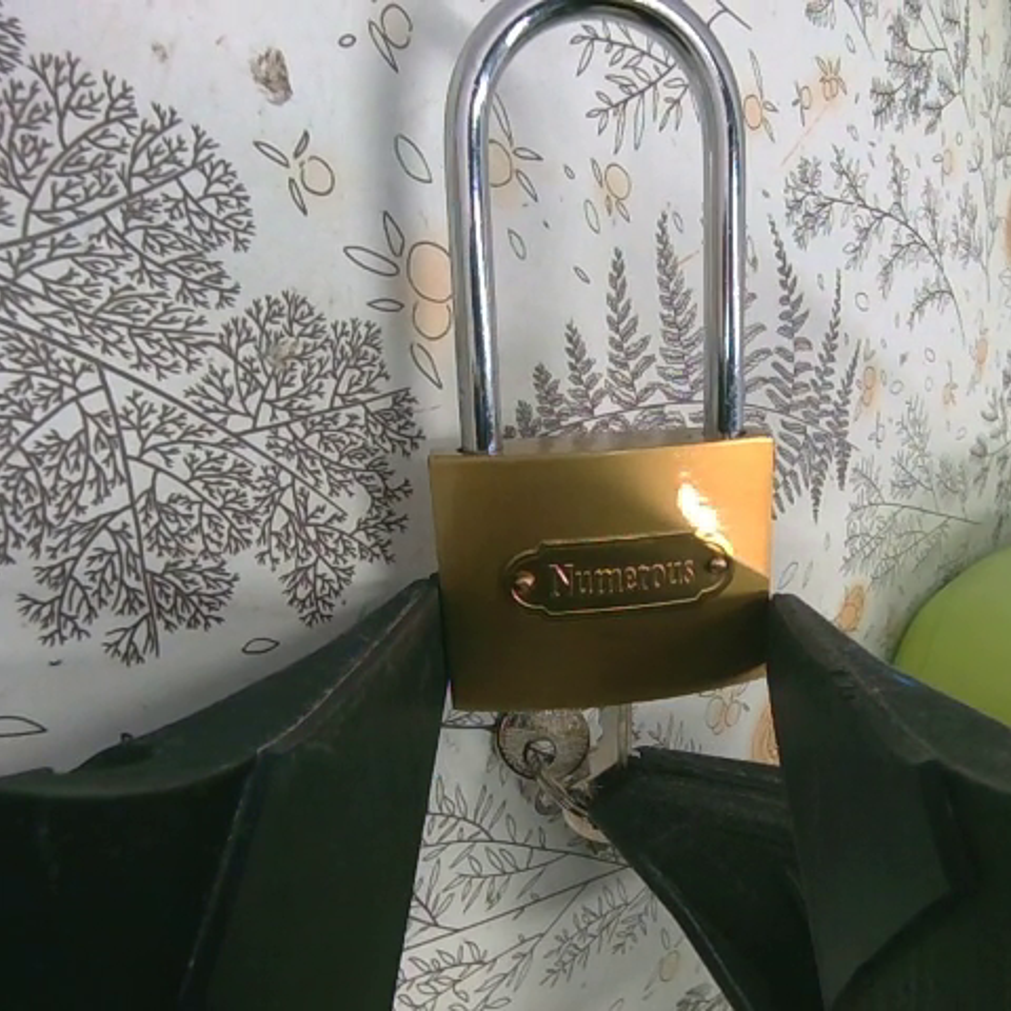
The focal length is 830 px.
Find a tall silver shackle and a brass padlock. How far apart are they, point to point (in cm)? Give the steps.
Tall silver shackle: at (723, 226), depth ≈ 13.1 cm
Brass padlock: at (605, 557), depth ≈ 13.4 cm
Offset in the image plane ≈ 5.6 cm
Depth offset = 13.4 - 13.1 = 0.3 cm
Straight-line distance = √(offset in the image plane² + depth offset²) = √(5.6² + 0.3²) = 5.6 cm
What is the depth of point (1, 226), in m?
0.09
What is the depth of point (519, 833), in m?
0.18
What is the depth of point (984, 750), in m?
0.08
